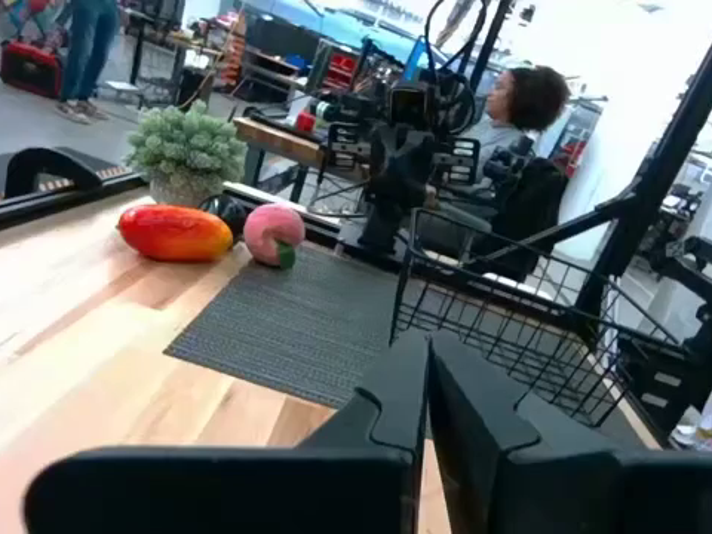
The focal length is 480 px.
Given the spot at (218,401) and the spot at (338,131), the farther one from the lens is the spot at (338,131).
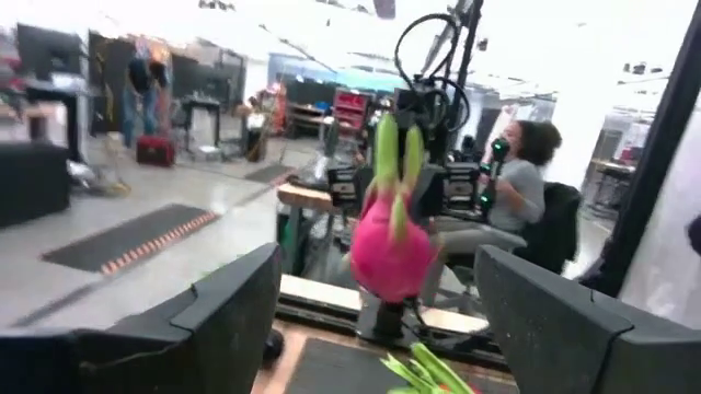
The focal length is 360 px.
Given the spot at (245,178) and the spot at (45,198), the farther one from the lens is the spot at (245,178).
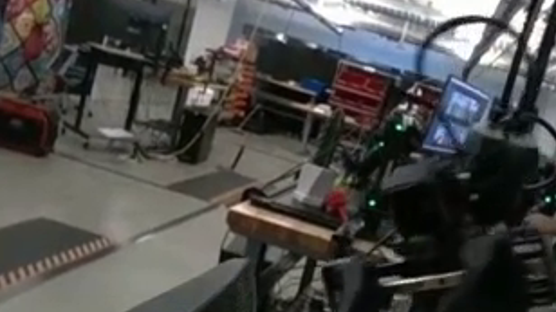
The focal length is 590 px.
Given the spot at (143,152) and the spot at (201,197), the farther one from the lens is the spot at (143,152).
